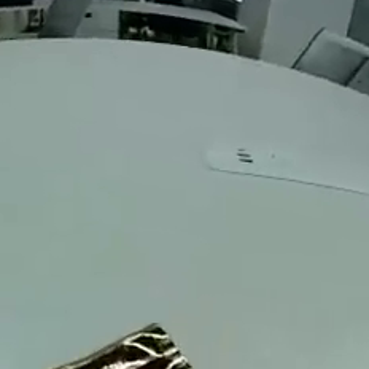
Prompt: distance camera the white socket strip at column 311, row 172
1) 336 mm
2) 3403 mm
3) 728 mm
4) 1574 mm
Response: 1

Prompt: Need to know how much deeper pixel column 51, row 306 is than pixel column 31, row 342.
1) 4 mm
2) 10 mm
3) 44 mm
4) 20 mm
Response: 4

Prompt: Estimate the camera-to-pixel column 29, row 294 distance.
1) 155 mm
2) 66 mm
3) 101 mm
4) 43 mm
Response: 1

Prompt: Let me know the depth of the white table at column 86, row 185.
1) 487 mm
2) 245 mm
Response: 2

